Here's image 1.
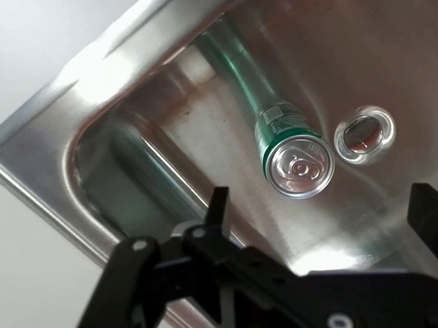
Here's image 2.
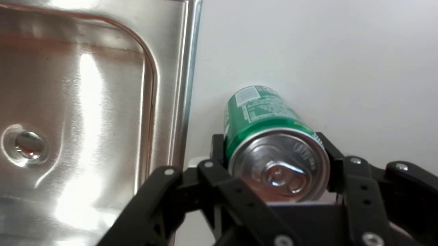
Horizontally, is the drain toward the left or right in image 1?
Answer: Right.
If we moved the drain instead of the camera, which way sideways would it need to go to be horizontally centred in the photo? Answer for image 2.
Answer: Right.
